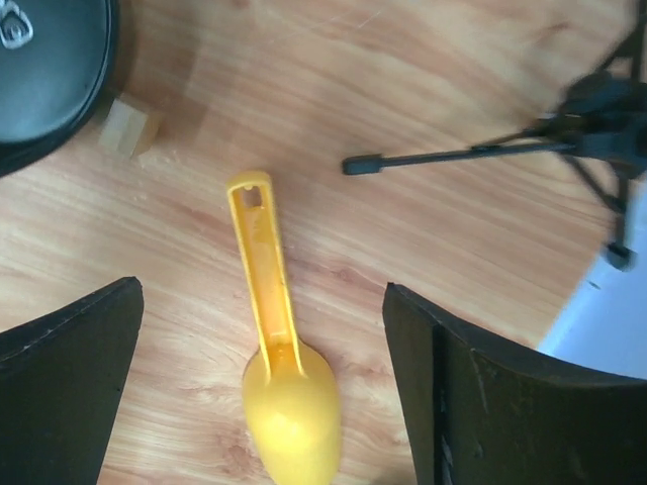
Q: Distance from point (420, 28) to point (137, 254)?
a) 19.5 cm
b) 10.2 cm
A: a)
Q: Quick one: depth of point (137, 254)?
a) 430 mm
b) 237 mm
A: b)
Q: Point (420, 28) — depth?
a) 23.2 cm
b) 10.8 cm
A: a)
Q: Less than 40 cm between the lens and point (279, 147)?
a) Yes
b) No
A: a)
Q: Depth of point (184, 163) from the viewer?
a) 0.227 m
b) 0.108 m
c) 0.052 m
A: a)
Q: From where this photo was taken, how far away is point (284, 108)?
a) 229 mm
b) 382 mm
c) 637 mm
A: a)
